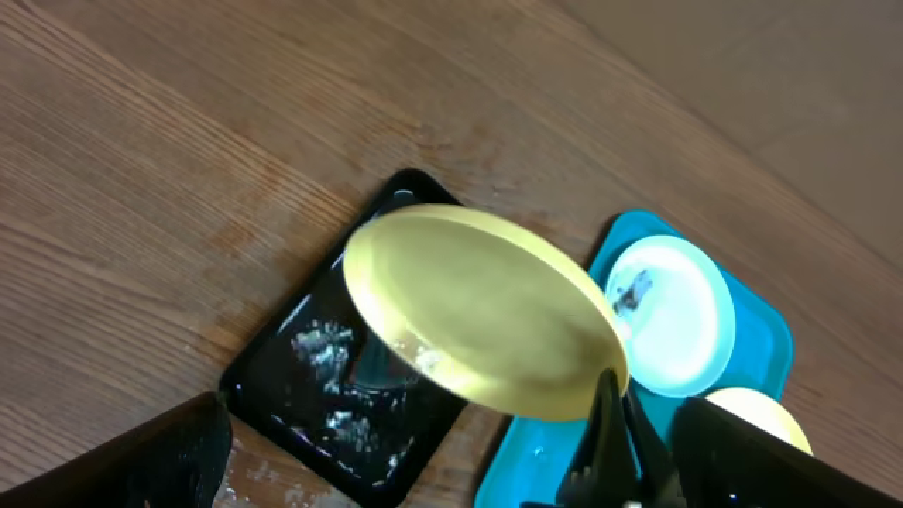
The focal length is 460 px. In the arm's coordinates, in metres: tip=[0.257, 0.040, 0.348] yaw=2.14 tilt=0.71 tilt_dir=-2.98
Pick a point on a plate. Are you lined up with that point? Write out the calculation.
Plate: at (480, 311)
Spot straight below the gripper: (326, 359)
Offset right in the image ~ 0.078 m
Offset up in the image ~ 0.035 m
Image right, in the arm's axes = (cos(yaw), sin(yaw)) = (cos(2.14), sin(2.14)) = (-0.539, 0.842)
Image up, in the arm's axes = (-sin(yaw), cos(yaw)) = (-0.842, -0.539)
Move = offset right * image right + offset up * image up = 0.078 * (-0.539, 0.842) + 0.035 * (-0.842, -0.539) = (-0.072, 0.047) m
Target = tip + move = (0.257, 0.040) + (-0.072, 0.047) = (0.185, 0.087) m
Length of the move = sqrt((-0.072)**2 + 0.047**2) = 0.086 m
Lined up (within 0.02 m)? 0.086 >= 0.02, so no
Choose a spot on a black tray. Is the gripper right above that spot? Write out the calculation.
Black tray: at (305, 381)
Spot straight below the gripper: (326, 359)
Offset right in the image ~ -0.018 m
Offset up in the image ~ -0.021 m
Image right, in the arm's axes = (cos(yaw), sin(yaw)) = (cos(2.14), sin(2.14)) = (-0.539, 0.842)
Image up, in the arm's axes = (-sin(yaw), cos(yaw)) = (-0.842, -0.539)
Move = offset right * image right + offset up * image up = -0.018 * (-0.539, 0.842) + (-0.021) * (-0.842, -0.539) = (0.027, -0.004) m
Target = tip + move = (0.257, 0.040) + (0.027, -0.004) = (0.284, 0.036) m
Length of the move = sqrt(0.027**2 + (-0.004)**2) = 0.027 m
Lined up (within 0.02 m)? 0.027 >= 0.02, so no
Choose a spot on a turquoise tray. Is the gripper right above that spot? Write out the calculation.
Turquoise tray: at (536, 452)
Spot straight below the gripper: (326, 359)
Offset right in the image ~ 0.217 m
Offset up in the image ~ -0.095 m
Image right, in the arm's axes = (cos(yaw), sin(yaw)) = (cos(2.14), sin(2.14)) = (-0.539, 0.842)
Image up, in the arm's axes = (-sin(yaw), cos(yaw)) = (-0.842, -0.539)
Move = offset right * image right + offset up * image up = 0.217 * (-0.539, 0.842) + (-0.095) * (-0.842, -0.539) = (-0.037, 0.234) m
Target = tip + move = (0.257, 0.040) + (-0.037, 0.234) = (0.220, 0.274) m
Length of the move = sqrt((-0.037)**2 + 0.234**2) = 0.237 m
Lined up (within 0.02 m)? 0.237 >= 0.02, so no
